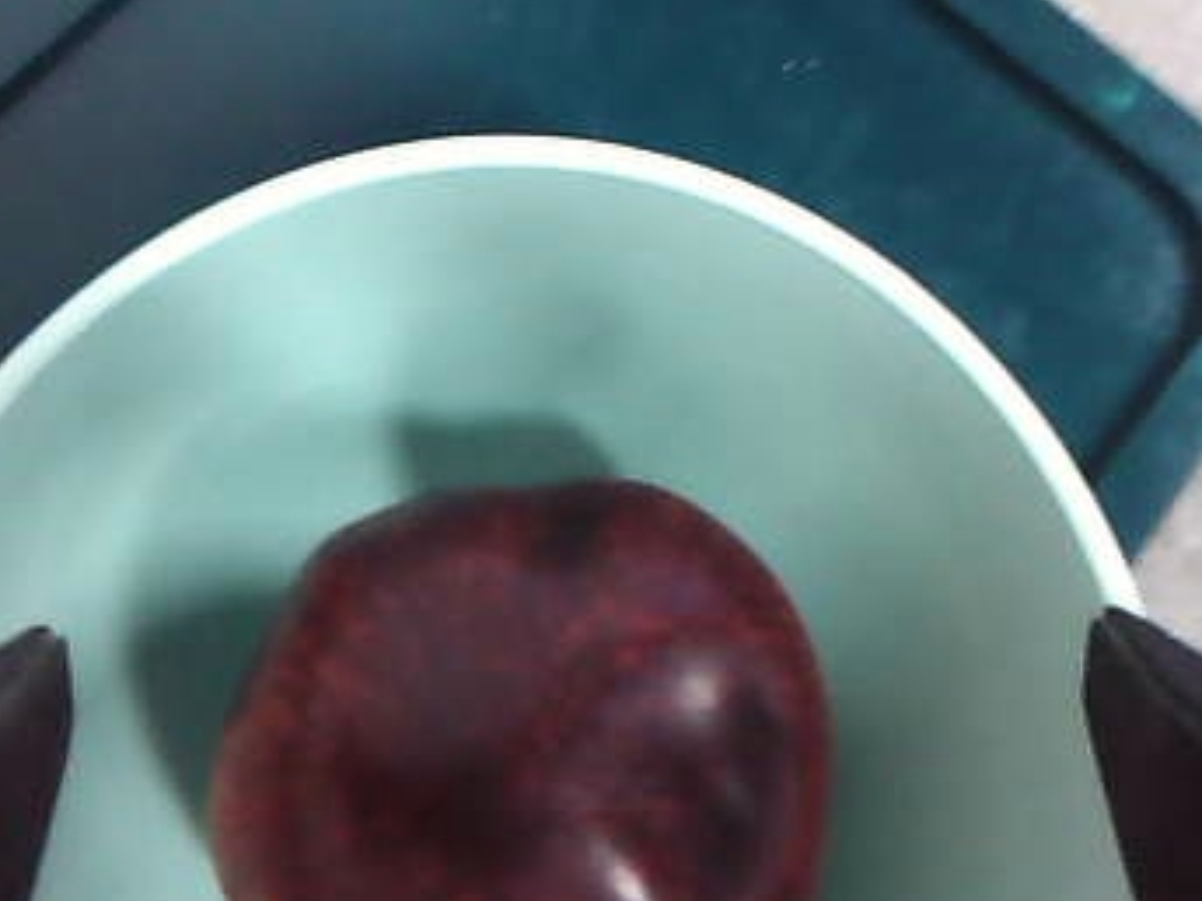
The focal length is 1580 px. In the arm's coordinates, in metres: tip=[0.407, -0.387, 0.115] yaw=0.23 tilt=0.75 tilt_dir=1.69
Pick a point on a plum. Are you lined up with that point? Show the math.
Plum: pixel (525, 790)
Going straight down, the gripper lands at: (578, 695)
Error right in the image ≈ -0.005 m
Error up in the image ≈ -0.007 m
Image right, in the arm's axes = (cos(yaw), sin(yaw)) = (cos(0.23), sin(0.23)) = (0.974, 0.228)
Image up, in the arm's axes = (-sin(yaw), cos(yaw)) = (-0.228, 0.974)
Move = error right × image right + error up × image up = -0.005 × (0.974, 0.228) + (-0.007) × (-0.228, 0.974) = (-0.003, -0.008) m
Target = tip + move = (0.407, -0.387) + (-0.003, -0.008) = (0.404, -0.395) m
Length of the move = √((-0.003)² + (-0.008)²) = 0.009 m
Lined up (within 0.02 m)? 0.009 < 0.02, so yes
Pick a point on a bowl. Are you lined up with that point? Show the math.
Bowl: pixel (490, 284)
Going straight down, the gripper lands at: (578, 695)
Error right in the image ≈ -0.008 m
Error up in the image ≈ 0.049 m
Image right, in the arm's axes = (cos(yaw), sin(yaw)) = (cos(0.23), sin(0.23)) = (0.974, 0.228)
Image up, in the arm's axes = (-sin(yaw), cos(yaw)) = (-0.228, 0.974)
Move = error right × image right + error up × image up = -0.008 × (0.974, 0.228) + 0.049 × (-0.228, 0.974) = (-0.019, 0.046) m
Target = tip + move = (0.407, -0.387) + (-0.019, 0.046) = (0.388, -0.341) m
Length of the move = √((-0.019)² + 0.046²) = 0.050 m
Lined up (within 0.02 m)? 0.050 ≥ 0.02, so no
